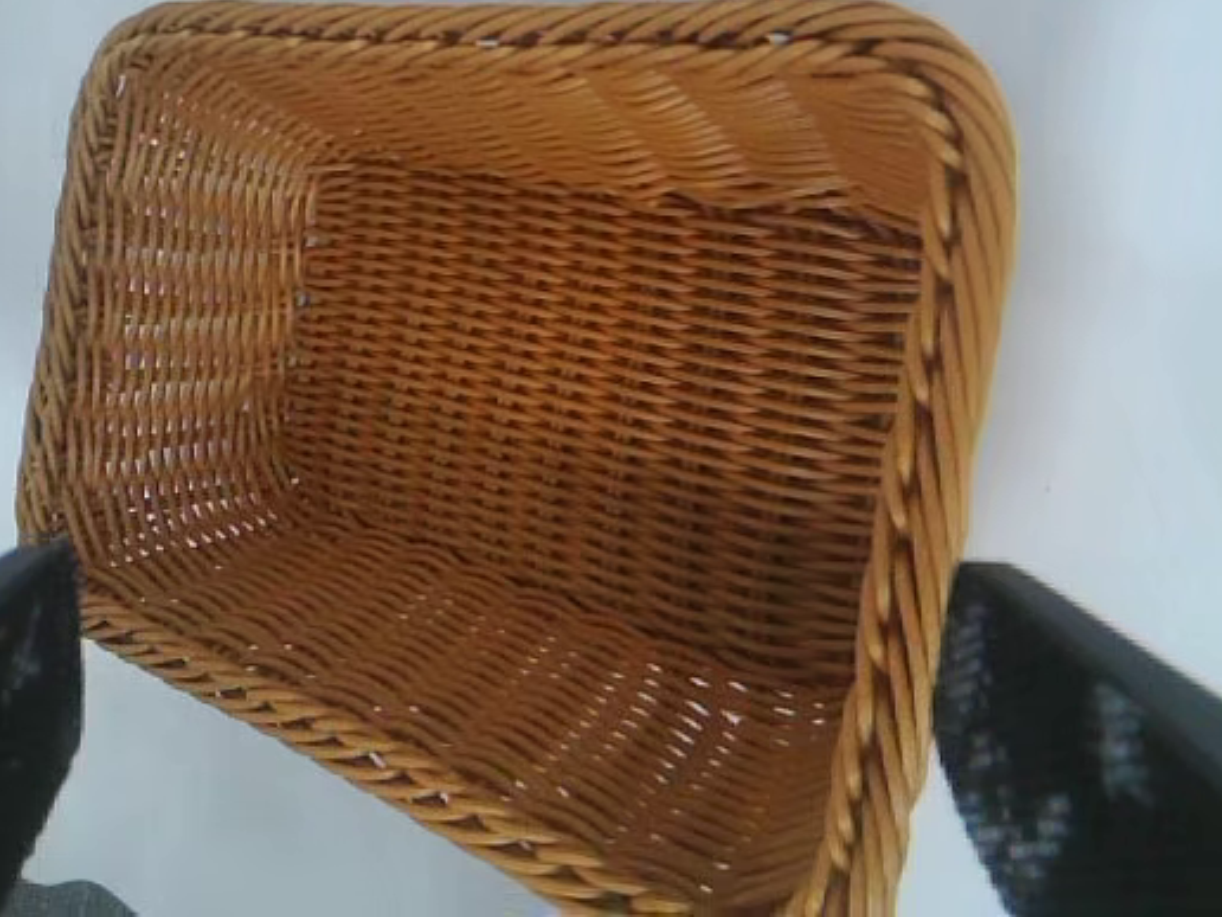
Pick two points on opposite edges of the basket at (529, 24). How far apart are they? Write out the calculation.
Physical size ≈ 18.4 cm
Opposite edges: (443, 834), (570, 5)
Size in the image = √((570 - 443)² + (834 - 5)²) = 839 px
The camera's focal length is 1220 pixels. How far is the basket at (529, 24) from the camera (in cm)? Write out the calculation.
Depth = focal length · physical size / size in the image = 1220 · 18.4 / 839 = 26.8 cm
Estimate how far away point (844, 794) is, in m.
0.226
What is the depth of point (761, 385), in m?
0.316
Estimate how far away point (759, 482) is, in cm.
31.5
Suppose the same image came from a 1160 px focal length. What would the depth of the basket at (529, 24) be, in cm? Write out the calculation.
Depth = focal length · physical size / size in the image = 1160 · 18.4 / 839 = 25.4 cm
